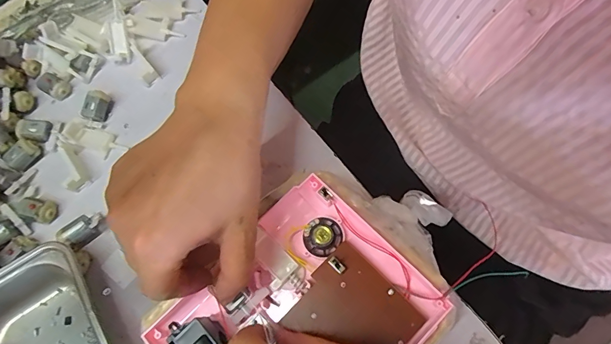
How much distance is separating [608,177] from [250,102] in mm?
198

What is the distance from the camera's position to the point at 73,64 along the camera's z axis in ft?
1.249

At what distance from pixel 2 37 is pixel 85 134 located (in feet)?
0.488

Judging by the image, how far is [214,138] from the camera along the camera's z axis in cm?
20.9

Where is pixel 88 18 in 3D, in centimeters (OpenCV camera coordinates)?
(-22.9, -16.1, 40.4)

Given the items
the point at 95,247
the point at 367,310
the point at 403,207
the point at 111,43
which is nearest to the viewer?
the point at 367,310

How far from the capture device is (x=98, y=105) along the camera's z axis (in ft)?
1.178

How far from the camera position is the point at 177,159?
206mm

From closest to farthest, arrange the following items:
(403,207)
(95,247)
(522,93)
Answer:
(522,93), (403,207), (95,247)

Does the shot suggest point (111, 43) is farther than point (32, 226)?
Yes

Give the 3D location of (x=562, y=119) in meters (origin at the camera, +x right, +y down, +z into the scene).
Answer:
(0.142, -0.029, 0.212)

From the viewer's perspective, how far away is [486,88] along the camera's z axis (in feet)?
0.769

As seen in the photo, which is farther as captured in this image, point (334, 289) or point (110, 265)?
point (110, 265)

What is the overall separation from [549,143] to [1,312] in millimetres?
402

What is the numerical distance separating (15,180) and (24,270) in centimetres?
9.7

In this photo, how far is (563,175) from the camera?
22.1cm

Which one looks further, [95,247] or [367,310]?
[95,247]

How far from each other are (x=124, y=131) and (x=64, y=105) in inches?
3.12

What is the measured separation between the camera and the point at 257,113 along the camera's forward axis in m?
0.229

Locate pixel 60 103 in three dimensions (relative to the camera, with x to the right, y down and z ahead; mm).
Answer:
(-245, -68, 383)

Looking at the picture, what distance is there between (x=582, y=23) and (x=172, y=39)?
34.9 centimetres

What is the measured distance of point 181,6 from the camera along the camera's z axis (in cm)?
40.6

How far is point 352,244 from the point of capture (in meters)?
0.274
